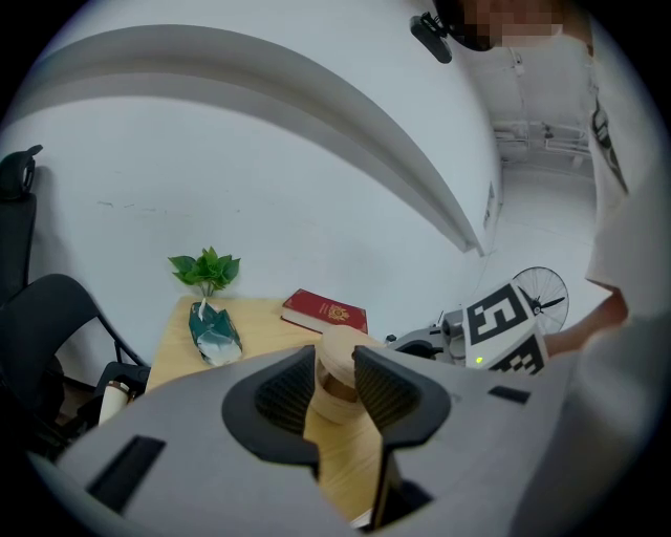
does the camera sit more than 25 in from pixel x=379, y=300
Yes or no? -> yes
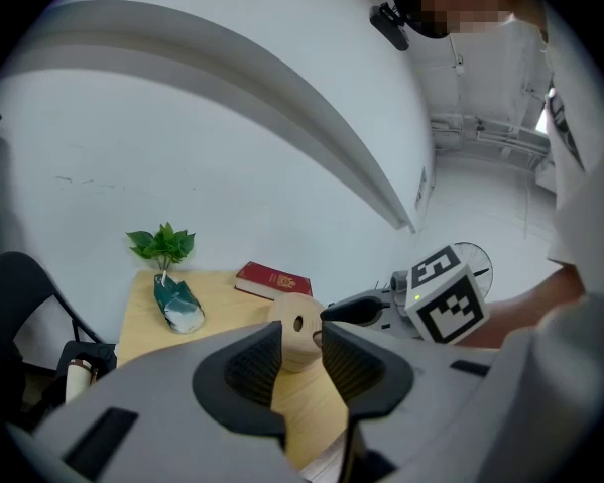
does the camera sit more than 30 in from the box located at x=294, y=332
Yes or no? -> no
